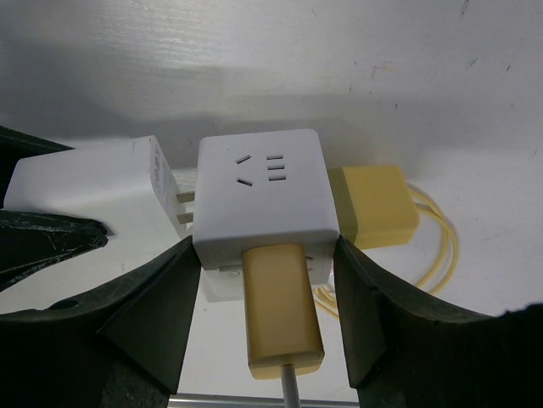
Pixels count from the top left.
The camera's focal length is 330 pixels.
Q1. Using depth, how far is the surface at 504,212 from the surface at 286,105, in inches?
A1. 6.5 inches

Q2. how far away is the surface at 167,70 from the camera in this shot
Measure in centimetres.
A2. 17.6 centimetres

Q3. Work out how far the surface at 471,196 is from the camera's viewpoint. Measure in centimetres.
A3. 21.8 centimetres

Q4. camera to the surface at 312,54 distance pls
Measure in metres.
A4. 0.172 metres

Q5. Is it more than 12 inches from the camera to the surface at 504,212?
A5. no

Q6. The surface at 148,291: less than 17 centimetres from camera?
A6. yes

